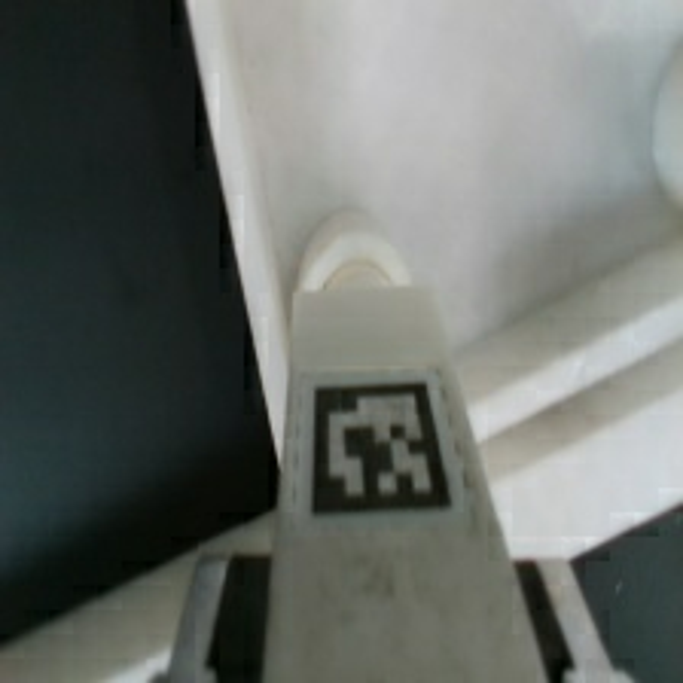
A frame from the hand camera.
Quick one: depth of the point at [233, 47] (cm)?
11.9
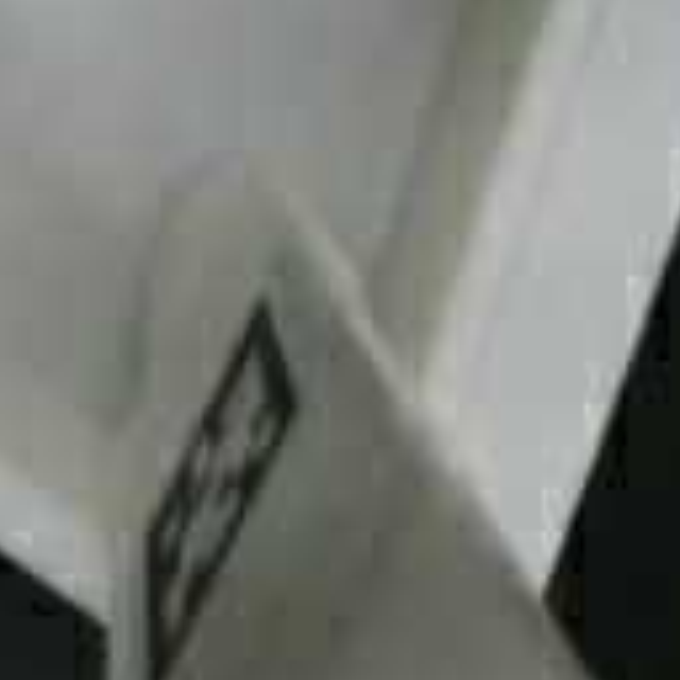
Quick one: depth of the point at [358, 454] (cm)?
6.3
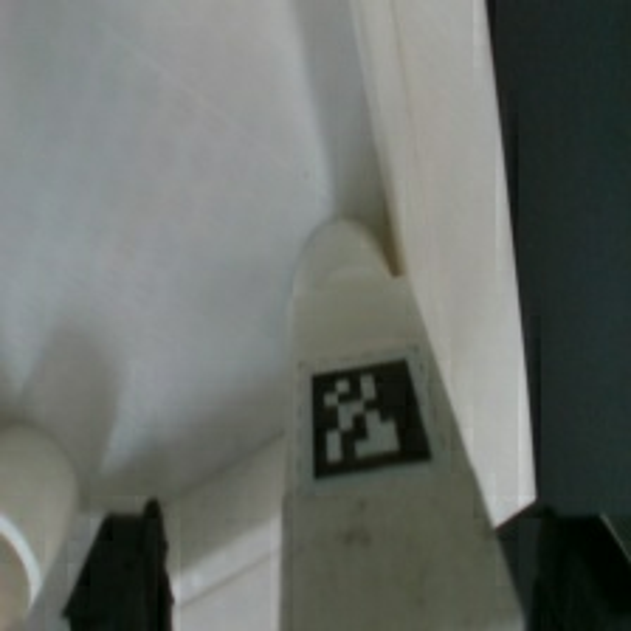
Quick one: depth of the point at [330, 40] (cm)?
12.9
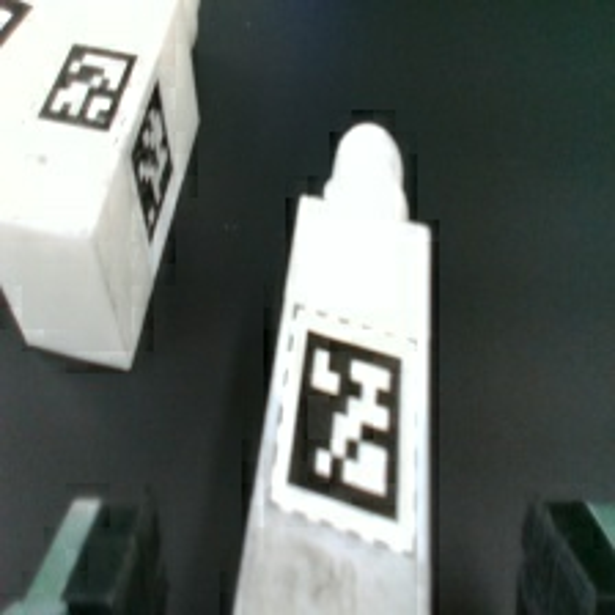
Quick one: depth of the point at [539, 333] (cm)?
12.9
